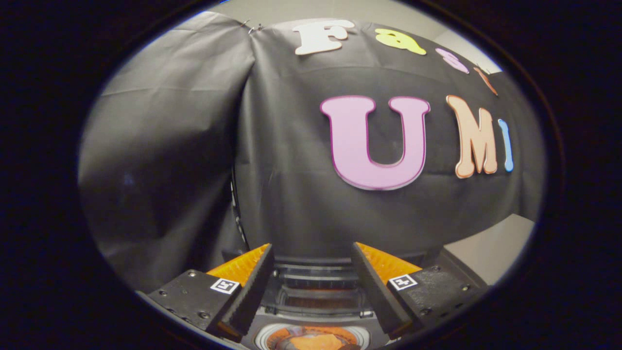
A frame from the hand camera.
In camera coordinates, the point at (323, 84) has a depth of 40.1 centimeters.
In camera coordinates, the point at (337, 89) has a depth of 39.6 centimeters.
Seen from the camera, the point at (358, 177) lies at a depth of 43.1 centimeters.
